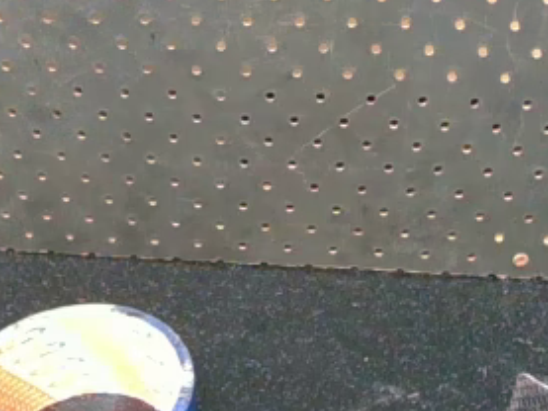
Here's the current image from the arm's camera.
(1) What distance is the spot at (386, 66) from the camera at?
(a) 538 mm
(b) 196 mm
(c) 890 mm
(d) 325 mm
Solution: d
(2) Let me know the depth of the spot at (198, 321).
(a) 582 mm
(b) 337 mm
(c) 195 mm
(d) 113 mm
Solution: b
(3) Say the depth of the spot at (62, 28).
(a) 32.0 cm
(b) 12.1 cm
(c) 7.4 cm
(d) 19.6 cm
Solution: a
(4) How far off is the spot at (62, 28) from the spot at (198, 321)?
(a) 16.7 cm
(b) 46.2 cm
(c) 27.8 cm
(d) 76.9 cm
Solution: a
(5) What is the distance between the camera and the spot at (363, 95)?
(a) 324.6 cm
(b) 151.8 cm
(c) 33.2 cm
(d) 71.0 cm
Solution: c
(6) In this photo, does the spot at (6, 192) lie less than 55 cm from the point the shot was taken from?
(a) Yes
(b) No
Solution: a
